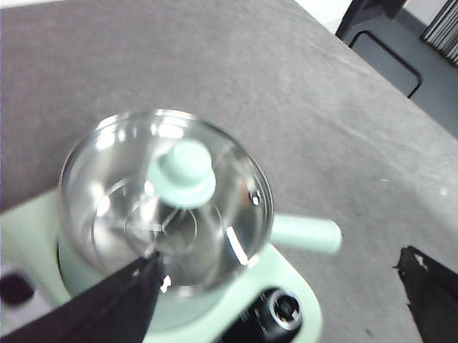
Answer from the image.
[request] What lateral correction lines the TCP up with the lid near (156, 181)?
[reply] left: 9.0 centimeters
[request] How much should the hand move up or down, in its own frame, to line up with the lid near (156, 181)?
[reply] down: 3.6 centimeters
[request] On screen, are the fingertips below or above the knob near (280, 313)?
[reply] above
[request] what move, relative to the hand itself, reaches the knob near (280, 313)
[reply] left: 0.3 centimeters, down: 17.5 centimeters and forward: 17.8 centimeters
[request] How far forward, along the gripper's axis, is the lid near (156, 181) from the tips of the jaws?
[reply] 15.1 centimeters
